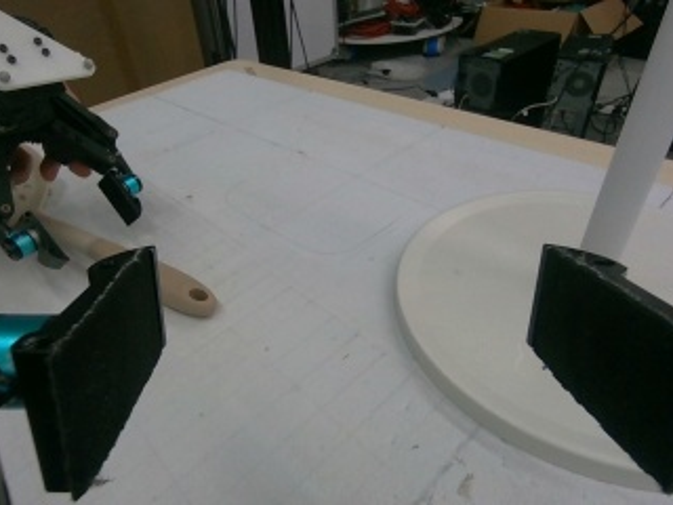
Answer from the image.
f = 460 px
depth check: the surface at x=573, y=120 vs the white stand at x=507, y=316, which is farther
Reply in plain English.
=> Seen from the camera, of the surface at x=573, y=120 and the white stand at x=507, y=316 the further one is the surface at x=573, y=120.
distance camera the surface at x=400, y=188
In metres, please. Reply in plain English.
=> The distance from the camera to the surface at x=400, y=188 is 0.379 m.
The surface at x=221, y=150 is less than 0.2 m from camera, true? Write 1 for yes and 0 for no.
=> 0
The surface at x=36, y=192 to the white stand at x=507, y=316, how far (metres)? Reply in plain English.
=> The white stand at x=507, y=316 lies at a distance from the surface at x=36, y=192 of about 0.398 m.
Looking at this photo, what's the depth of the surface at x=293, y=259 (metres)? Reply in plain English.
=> The surface at x=293, y=259 sits 0.314 m from the camera.
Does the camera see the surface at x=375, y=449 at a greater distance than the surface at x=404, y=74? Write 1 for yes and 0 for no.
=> 0
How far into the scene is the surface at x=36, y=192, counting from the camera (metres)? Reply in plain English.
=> Measured from the camera, the surface at x=36, y=192 is 0.390 m away.
